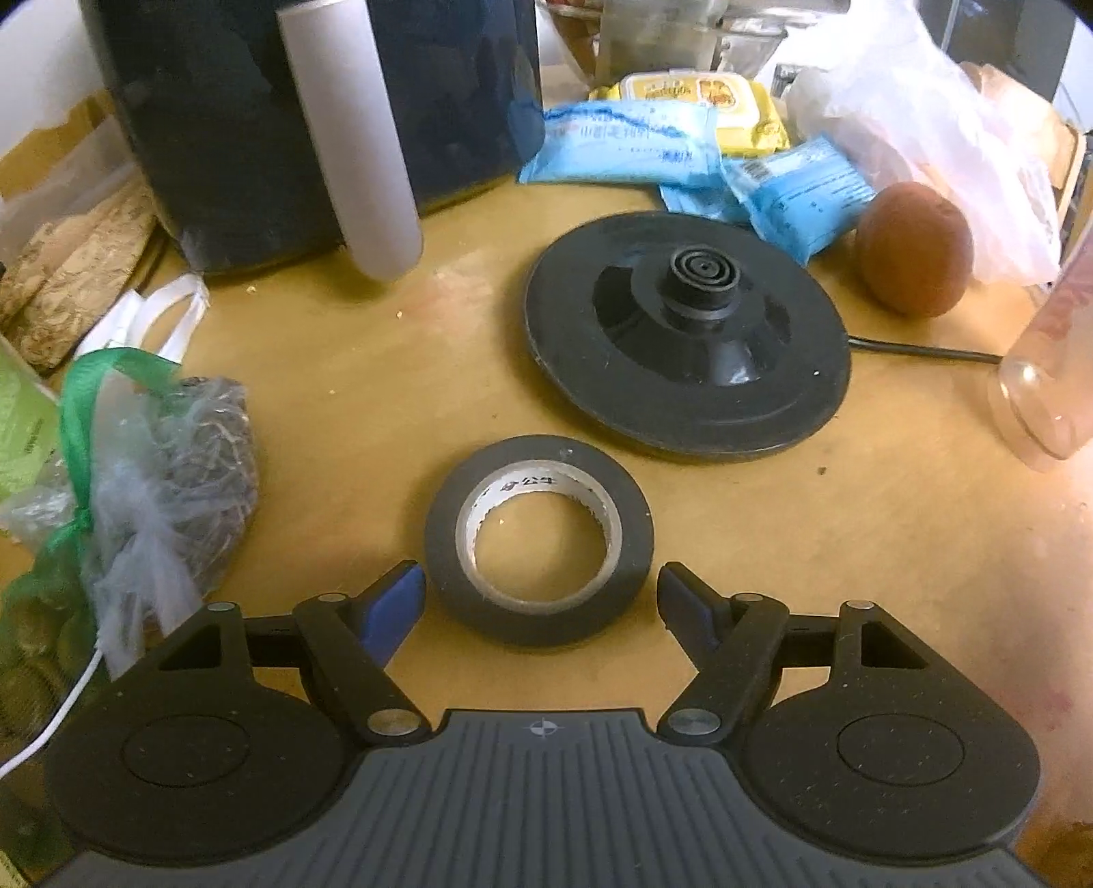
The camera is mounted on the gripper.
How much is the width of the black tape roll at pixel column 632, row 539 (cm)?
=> about 7.1cm
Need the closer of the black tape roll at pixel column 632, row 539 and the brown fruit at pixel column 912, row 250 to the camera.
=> the black tape roll
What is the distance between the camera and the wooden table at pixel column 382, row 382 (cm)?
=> about 21.3cm
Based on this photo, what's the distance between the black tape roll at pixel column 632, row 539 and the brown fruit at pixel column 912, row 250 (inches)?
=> about 7.7in
